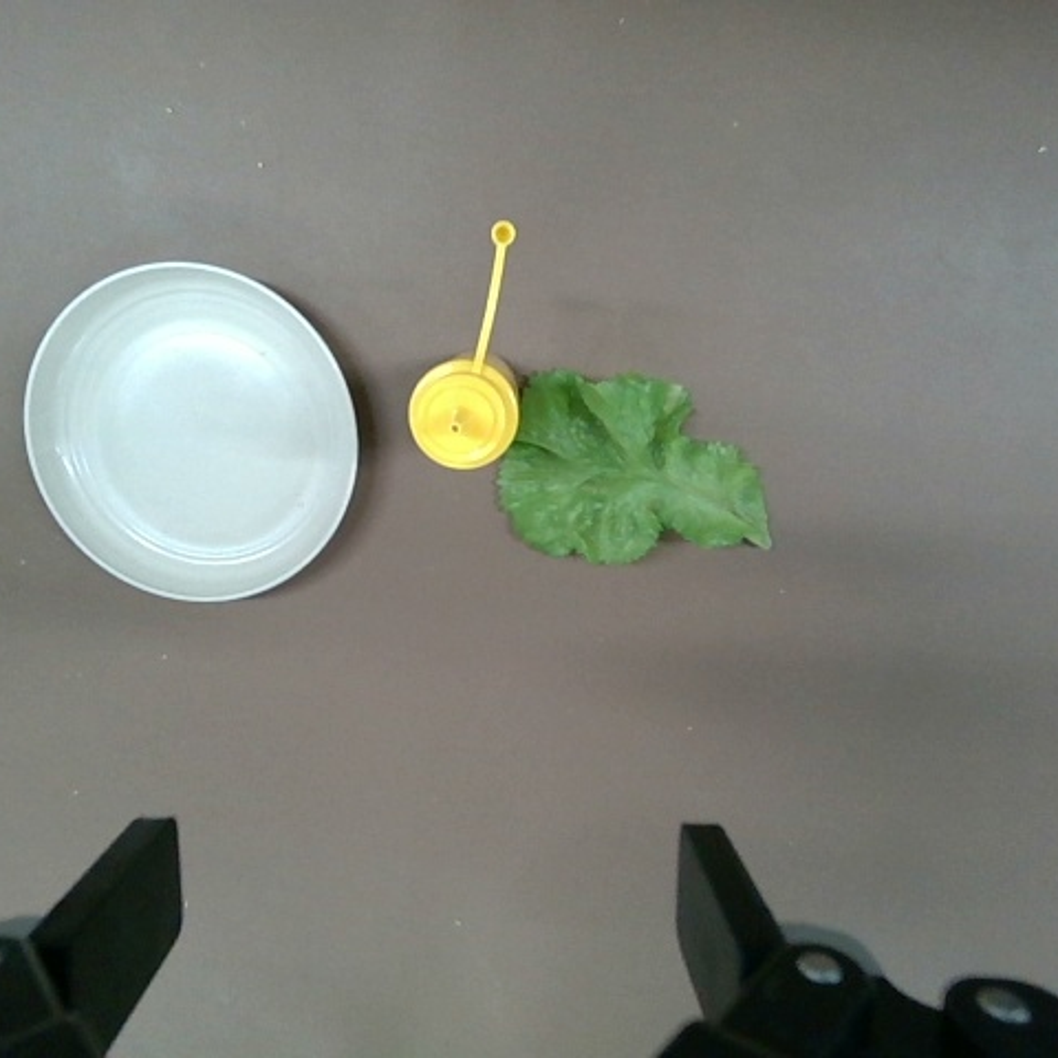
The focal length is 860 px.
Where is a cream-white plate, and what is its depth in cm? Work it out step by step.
Pixel: (190, 413)
Edge pixels: (66, 308), (314, 555)
Size in the image = sqrt((314 - 66)^2 + (555 - 308)^2) = 350 px
Physical size ≈ 19.9 cm
Depth = focal length * physical size / size in the image = 860 * 19.9 / 350 = 48.9 cm
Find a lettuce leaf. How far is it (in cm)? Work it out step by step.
Pixel: (602, 472)
Edge pixels: (499, 467), (754, 467)
Size in the image = 754 - 499 = 255 px
Physical size ≈ 15.1 cm
Depth = focal length * physical size / size in the image = 860 * 15.1 / 255 = 50.9 cm
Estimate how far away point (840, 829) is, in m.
0.557
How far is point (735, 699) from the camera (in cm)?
54.0
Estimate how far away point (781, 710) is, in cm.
54.0
